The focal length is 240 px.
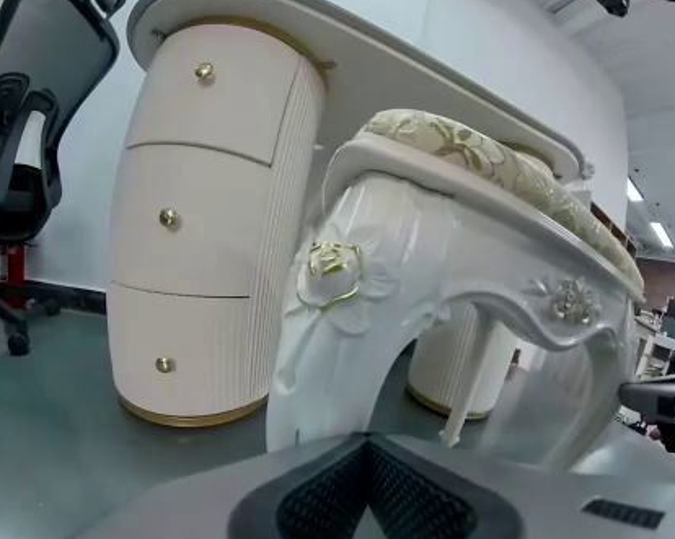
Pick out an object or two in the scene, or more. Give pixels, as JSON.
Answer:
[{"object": "black office chair", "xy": [4, 147]}, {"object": "carved leg", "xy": [330, 328]}]

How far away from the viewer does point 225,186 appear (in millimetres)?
369

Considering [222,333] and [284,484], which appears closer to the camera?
[284,484]

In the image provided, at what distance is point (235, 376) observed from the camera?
396mm

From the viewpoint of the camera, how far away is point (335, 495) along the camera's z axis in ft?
0.227

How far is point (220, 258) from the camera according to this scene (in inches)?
14.76

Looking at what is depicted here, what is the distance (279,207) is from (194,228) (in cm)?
14.3

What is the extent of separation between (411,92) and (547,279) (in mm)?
467

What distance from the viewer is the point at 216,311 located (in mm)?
376

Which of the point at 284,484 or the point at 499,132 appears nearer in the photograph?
the point at 284,484

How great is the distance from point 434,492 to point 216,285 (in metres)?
0.393

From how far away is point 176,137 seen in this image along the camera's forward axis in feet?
1.091

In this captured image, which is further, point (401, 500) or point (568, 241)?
point (568, 241)

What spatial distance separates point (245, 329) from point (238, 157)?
281 millimetres

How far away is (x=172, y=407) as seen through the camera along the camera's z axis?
13.67 inches

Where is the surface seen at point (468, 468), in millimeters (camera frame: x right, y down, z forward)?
(47, 70, 62)

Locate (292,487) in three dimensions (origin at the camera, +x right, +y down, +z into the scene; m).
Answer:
(-0.015, 0.066, 0.057)

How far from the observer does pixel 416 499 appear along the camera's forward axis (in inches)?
2.28
